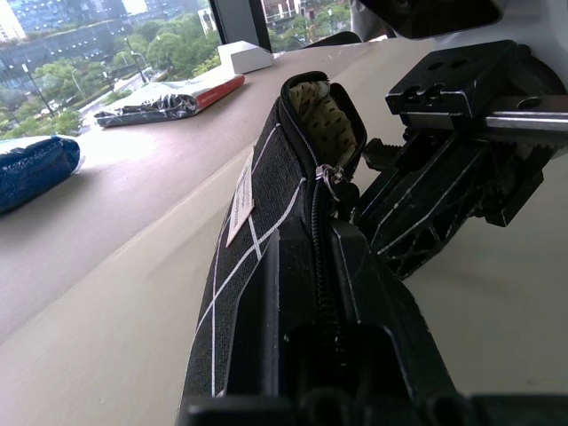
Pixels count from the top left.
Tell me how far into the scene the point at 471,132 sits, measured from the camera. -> The depth is 11.7 centimetres.
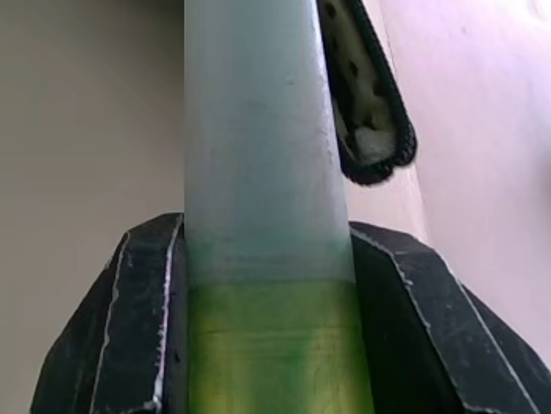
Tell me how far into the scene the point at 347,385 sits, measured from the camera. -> The depth is 7.9 centimetres.
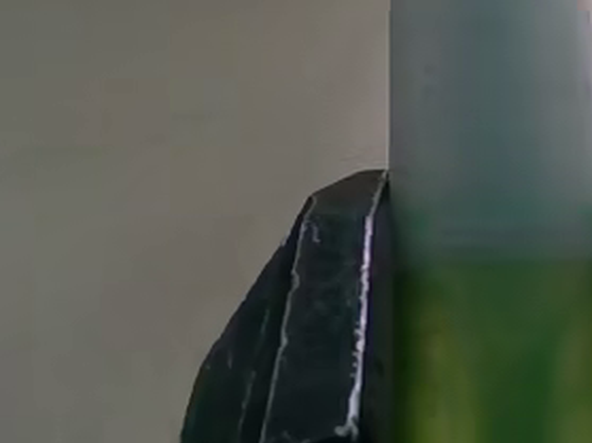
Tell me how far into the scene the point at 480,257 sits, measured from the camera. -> The depth is 8.0 centimetres.
